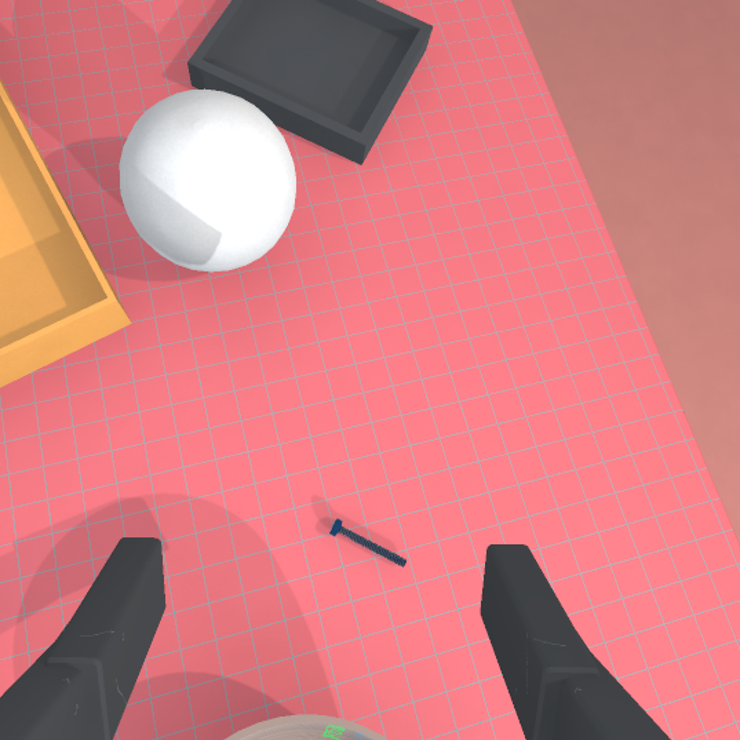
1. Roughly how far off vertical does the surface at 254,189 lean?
41 deg.
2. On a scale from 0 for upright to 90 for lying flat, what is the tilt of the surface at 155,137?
63 deg.
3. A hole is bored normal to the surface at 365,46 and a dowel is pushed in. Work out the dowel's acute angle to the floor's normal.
0 deg.
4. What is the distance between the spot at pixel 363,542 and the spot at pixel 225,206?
11.2 cm.
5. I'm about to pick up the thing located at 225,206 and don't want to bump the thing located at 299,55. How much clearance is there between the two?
2.6 cm.
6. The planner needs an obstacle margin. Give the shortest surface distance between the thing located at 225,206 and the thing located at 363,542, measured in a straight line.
8.9 cm.
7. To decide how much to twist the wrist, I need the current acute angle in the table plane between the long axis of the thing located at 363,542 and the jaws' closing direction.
26 deg.
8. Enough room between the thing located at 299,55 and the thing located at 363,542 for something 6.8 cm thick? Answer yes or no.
Yes.
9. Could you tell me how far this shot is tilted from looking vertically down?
19 deg.
